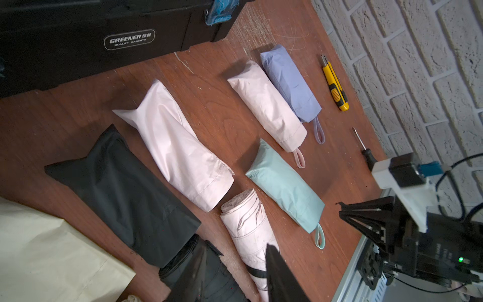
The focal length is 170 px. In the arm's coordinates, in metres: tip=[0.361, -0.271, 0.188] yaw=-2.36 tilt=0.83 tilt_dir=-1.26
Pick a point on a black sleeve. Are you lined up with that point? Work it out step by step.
Black sleeve: at (125, 193)
Where the gripper would land if lowered vertically: (190, 224)
Error right in the picture ≈ -0.074 m
Error up in the picture ≈ 0.036 m
Picture right, in the arm's axes = (cos(yaw), sin(yaw)) = (cos(-2.36), sin(-2.36)) = (-0.710, -0.704)
Picture up, in the arm's axes = (-sin(yaw), cos(yaw)) = (0.704, -0.710)
Move = error right * picture right + error up * picture up = -0.074 * (-0.710, -0.704) + 0.036 * (0.704, -0.710) = (0.078, 0.027) m
Goal = tip + move = (0.361, -0.271) + (0.078, 0.027) = (0.439, -0.244) m
Length of the move = sqrt(0.078^2 + 0.027^2) = 0.083 m
Lined up (within 0.02 m)? 0.083 >= 0.02, so no
